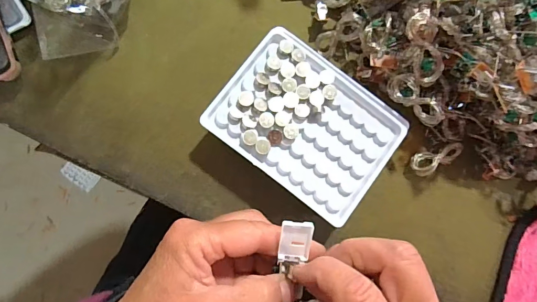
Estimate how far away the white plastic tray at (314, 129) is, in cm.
29.4
